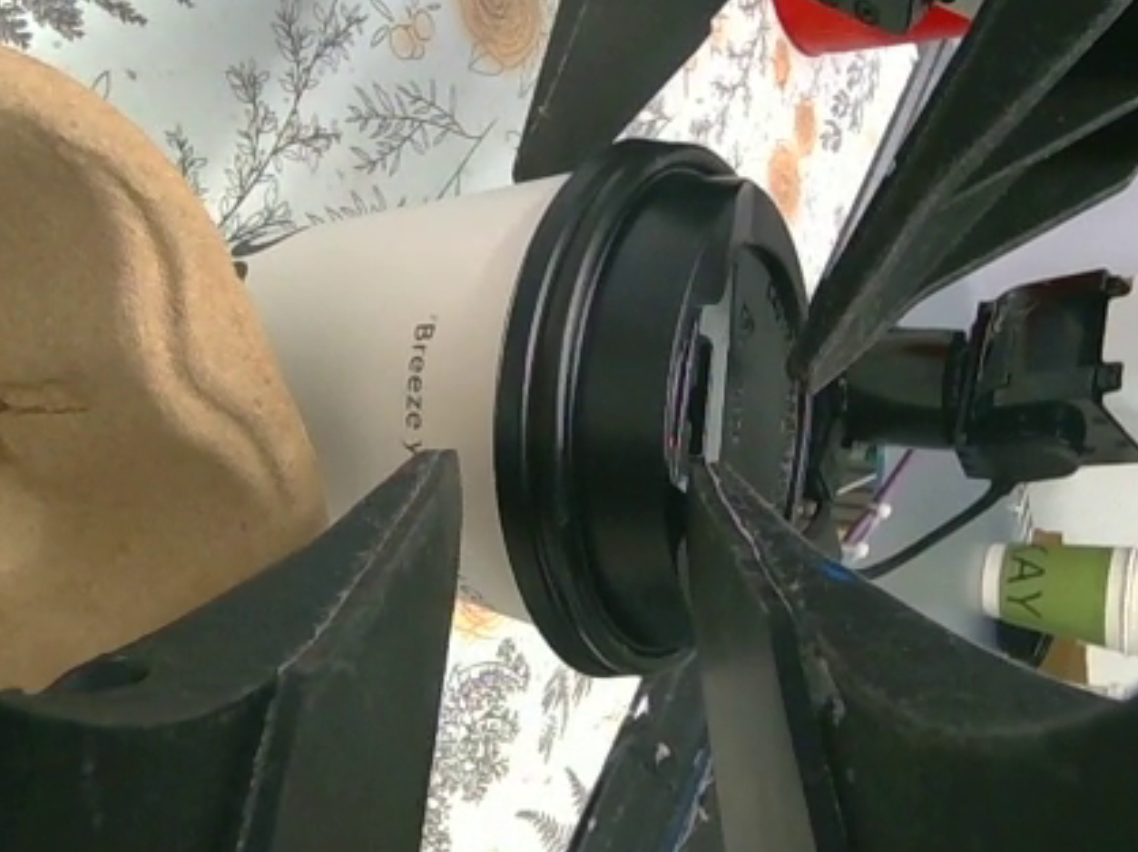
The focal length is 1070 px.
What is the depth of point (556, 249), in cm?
15.7
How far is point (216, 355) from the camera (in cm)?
14.3
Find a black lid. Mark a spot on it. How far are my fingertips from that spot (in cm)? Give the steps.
Where the fingertips would meet: at (570, 479), depth ≈ 14.9 cm
Black lid: at (660, 306), depth ≈ 15.3 cm
Forward = object depth - fingertip depth = 15.3 - 14.9 = 0.4 cm
Right of the fingertips ≈ 1.3 cm
Down from the fingertips ≈ -2.4 cm
Total distance = √(forward² + right² + down²) = √(0.4² + 1.3² + (-2.4)²) = 2.8 cm
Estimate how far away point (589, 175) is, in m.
0.167
